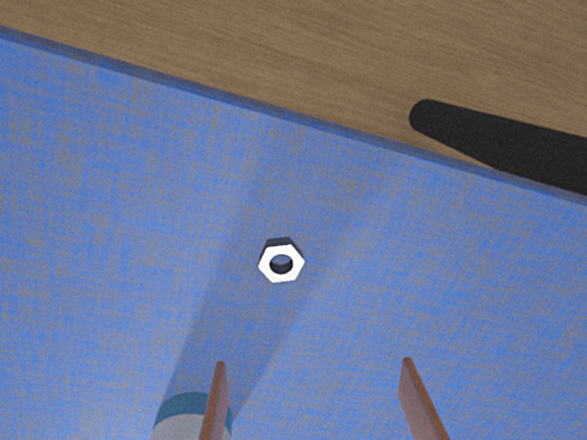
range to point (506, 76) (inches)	37.1
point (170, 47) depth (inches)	33.9
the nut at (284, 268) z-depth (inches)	7.1
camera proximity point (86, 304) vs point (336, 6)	point (86, 304)
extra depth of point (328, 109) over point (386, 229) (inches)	30.1
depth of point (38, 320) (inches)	7.5
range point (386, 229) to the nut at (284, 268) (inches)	2.2
